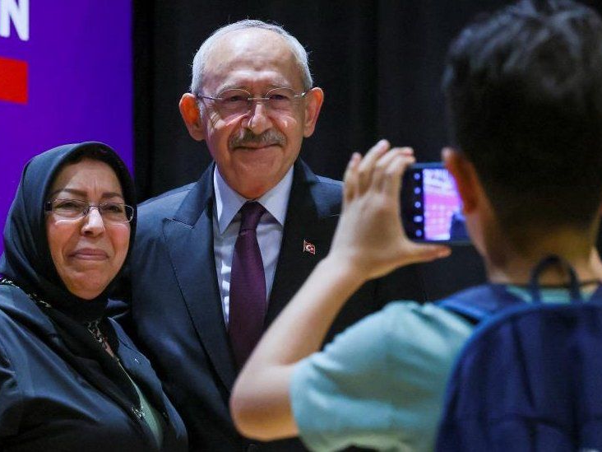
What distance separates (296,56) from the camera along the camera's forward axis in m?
2.81

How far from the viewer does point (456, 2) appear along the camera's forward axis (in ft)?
14.7

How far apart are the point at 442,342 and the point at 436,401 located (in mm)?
64

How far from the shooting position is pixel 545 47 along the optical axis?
3.54ft

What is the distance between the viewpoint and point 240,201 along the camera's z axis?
269 centimetres

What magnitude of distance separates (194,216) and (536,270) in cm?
166

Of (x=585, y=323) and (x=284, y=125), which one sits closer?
(x=585, y=323)

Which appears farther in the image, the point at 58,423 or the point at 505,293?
the point at 58,423

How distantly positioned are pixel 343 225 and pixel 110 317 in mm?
1633

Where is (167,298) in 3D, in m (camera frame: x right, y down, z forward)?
(-0.33, 0.18, 2.56)

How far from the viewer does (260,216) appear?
2.69 metres

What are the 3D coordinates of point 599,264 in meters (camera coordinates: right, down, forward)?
(0.35, 0.05, 1.23)

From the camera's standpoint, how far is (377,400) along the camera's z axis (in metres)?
1.11

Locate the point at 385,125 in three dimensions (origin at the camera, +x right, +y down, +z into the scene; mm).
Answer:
(368, -438, 4519)

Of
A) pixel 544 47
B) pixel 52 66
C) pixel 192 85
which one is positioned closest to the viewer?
pixel 544 47

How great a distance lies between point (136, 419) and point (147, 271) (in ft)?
1.24

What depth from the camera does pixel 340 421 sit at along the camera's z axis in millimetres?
1123

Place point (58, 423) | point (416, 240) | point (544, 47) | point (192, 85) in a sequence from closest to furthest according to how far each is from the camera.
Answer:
point (544, 47) < point (416, 240) < point (58, 423) < point (192, 85)

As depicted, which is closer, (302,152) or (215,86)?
(215,86)

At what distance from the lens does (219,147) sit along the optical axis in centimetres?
272

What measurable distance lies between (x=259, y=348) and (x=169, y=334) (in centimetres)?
139

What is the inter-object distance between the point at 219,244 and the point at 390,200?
149 centimetres

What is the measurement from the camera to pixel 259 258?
261 cm
